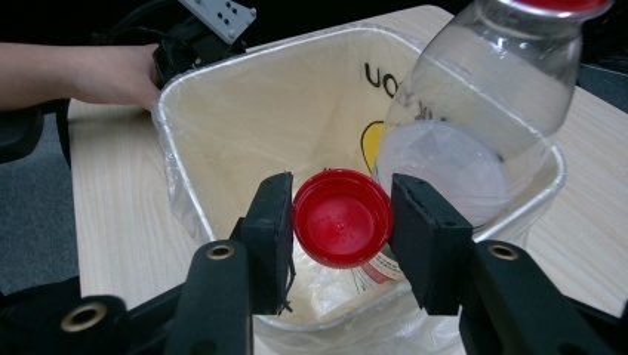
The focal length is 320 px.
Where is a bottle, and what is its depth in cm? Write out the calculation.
Pixel: (474, 122)
Edges: (418, 62), (562, 123)
Apparent span = √((562 - 418)² + (123 - 62)²) = 156 px
Real span ≈ 5.1 cm
Depth = focal length × real span / apparent span = 320 × 5.1 / 156 = 10.5 cm
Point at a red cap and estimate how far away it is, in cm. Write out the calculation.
Pixel: (341, 204)
Edges: (342, 169), (342, 266)
Apparent span = 266 - 169 = 97 px
Real span ≈ 2.8 cm
Depth = focal length × real span / apparent span = 320 × 2.8 / 97 = 9.2 cm
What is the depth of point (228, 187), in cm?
24.9
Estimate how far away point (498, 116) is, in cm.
10.0
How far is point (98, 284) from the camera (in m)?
0.251
